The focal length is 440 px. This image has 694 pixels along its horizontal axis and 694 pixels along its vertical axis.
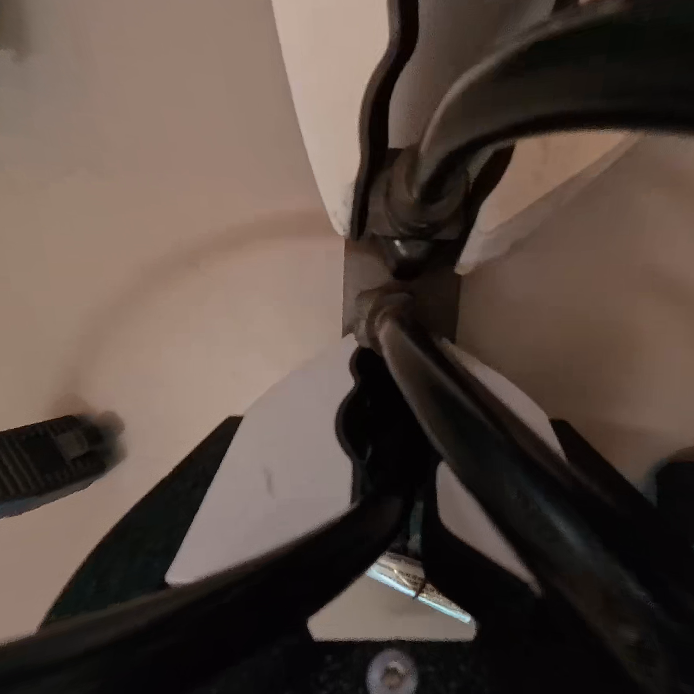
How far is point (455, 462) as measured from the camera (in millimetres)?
71

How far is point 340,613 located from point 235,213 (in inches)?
6.90

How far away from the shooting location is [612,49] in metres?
0.033

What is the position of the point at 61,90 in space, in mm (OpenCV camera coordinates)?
(-96, -87, 171)

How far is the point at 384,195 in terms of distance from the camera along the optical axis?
0.099m

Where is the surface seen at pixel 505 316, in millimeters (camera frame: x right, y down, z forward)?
(62, -11, 162)

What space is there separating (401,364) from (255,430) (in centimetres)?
3.4

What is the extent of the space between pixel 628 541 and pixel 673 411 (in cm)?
13.2

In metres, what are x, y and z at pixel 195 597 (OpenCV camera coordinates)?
(-0.020, 0.035, 0.060)

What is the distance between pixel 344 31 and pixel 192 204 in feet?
0.345

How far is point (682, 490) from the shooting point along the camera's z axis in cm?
14.5

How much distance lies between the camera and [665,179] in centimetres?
14.8

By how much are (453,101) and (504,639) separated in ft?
0.225

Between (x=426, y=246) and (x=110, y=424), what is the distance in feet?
0.505

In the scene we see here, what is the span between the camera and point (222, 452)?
0.286ft

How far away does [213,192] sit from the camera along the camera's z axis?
0.170 metres

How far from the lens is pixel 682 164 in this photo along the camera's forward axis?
146mm

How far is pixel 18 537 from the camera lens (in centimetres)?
20.2
